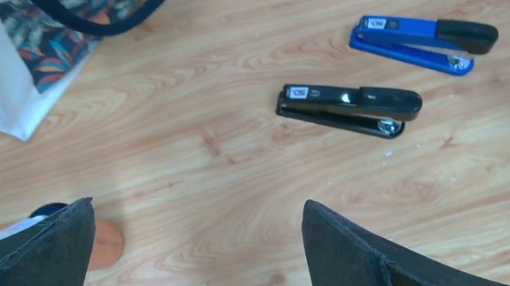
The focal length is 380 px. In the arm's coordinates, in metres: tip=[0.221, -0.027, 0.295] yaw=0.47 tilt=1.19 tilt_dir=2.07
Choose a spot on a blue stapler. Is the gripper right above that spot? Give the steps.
Blue stapler: at (386, 36)
Spot straight below the gripper: (210, 251)
Error right in the picture: about 0.211 m
Error up in the picture: about 0.252 m
Picture right, in the arm's axes = (cos(yaw), sin(yaw)) = (cos(0.47), sin(0.47)) = (0.892, 0.453)
Picture up, in the arm's axes = (-sin(yaw), cos(yaw)) = (-0.453, 0.892)
Move = error right * picture right + error up * picture up = 0.211 * (0.892, 0.453) + 0.252 * (-0.453, 0.892) = (0.074, 0.320) m
Goal = tip + move = (0.221, -0.027) + (0.074, 0.320) = (0.295, 0.293) m
Distance to move = sqrt(0.074^2 + 0.320^2) = 0.328 m
Lined up (within 0.02 m)? 0.328 >= 0.02, so no
